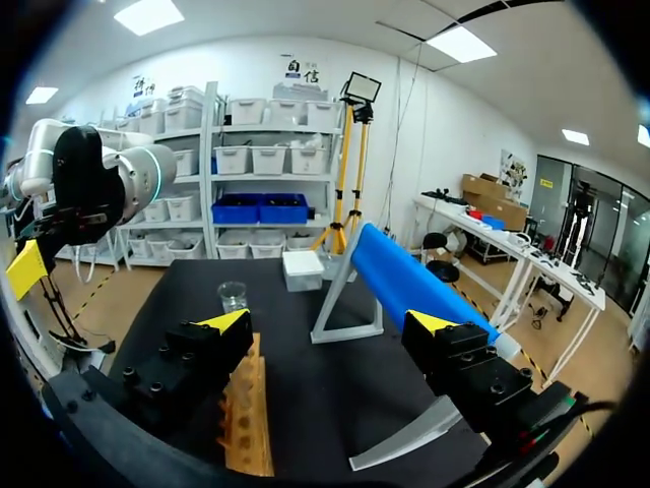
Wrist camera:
Operator: Distance of pixel (321, 109) relative to pixel (386, 334)? (Unit: m)
Robot: About 1.74 m apart.
Operator: between pixel (386, 334) and pixel (321, 109) which is further from camera
Robot: That's pixel (321, 109).
Operator: Depth to pixel (170, 237), please. (Unit: m)
Robot: Maybe 1.85 m.
Operator: Okay, pixel (233, 190) versus pixel (167, 118): which one's closer to the camera?
Robot: Pixel (167, 118), by the look of it.
Operator: How far away does pixel (231, 233) sit from the point where this was shot? (Unit: m)
Robot: 2.06 m, roughly.
Operator: From this vantage point, how far off is pixel (416, 156)? (Unit: m)
Robot: 2.49 m or so.
